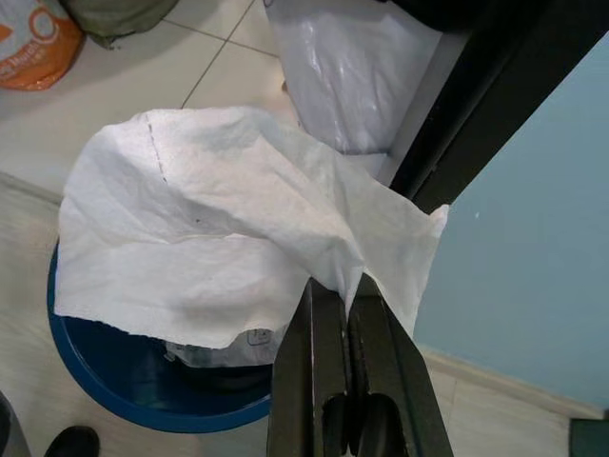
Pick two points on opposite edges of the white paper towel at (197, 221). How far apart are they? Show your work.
Actual span ≈ 13.5 cm
Edges: (64, 193), (428, 271)
Apparent span = √((428 - 64)² + (271 - 193)²) = 372 px
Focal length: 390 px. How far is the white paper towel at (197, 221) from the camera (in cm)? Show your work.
Depth = focal length × actual span / apparent span = 390 × 13.5 / 372 = 14.2 cm
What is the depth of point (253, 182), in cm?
10.9
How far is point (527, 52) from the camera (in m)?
0.153
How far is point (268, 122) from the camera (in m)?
0.121
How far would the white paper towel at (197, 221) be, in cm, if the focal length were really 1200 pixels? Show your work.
Depth = focal length × actual span / apparent span = 1200 × 13.5 / 372 = 43.5 cm
